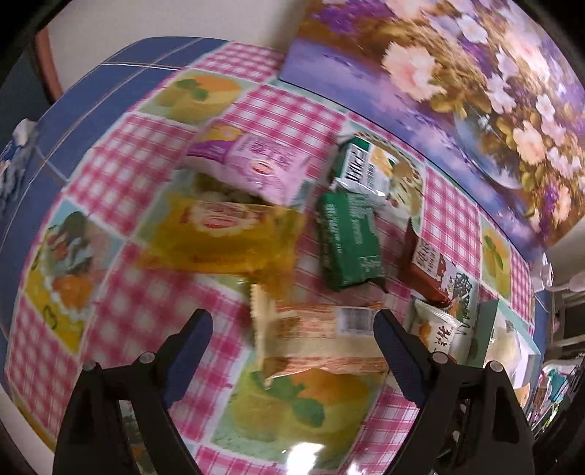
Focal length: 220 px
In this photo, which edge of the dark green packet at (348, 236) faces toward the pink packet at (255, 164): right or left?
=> left
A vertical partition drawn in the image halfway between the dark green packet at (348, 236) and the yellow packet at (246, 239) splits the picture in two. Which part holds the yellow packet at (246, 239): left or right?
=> left
